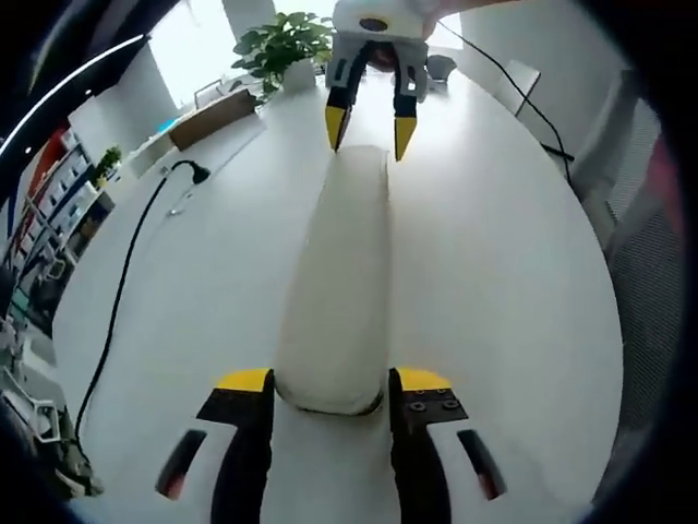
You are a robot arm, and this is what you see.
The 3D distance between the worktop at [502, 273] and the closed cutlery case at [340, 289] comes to 13 centimeters.
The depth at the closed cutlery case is 13 centimeters.
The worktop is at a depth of 15 centimeters.
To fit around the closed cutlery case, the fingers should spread 6 centimeters.
